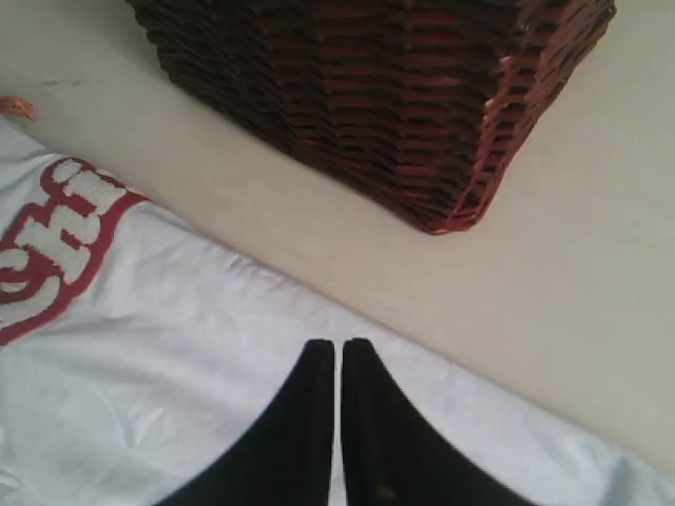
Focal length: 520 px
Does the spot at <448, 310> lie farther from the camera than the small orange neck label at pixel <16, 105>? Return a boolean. false
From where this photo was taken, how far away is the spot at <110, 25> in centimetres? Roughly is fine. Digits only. 47
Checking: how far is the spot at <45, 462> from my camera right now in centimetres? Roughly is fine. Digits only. 30
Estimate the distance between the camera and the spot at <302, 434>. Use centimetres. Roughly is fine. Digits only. 8
